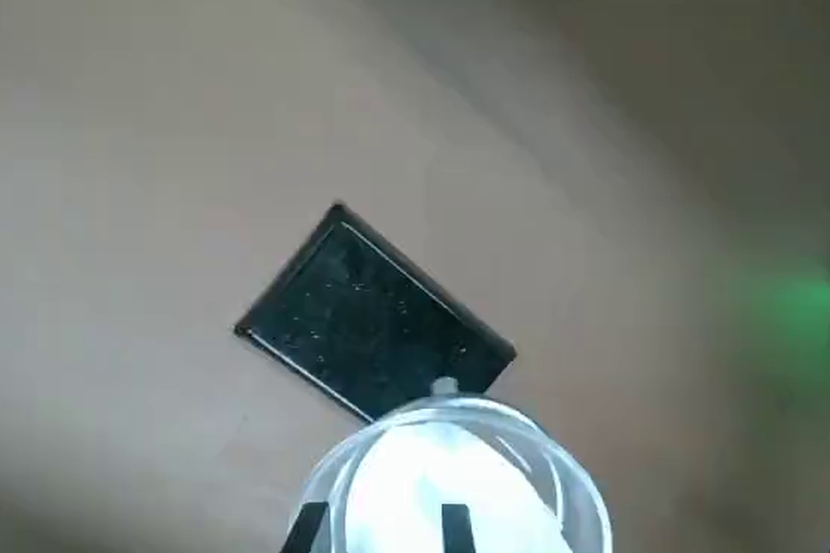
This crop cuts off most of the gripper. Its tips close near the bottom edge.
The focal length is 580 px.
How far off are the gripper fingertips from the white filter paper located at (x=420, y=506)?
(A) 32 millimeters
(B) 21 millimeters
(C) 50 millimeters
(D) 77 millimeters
(B)
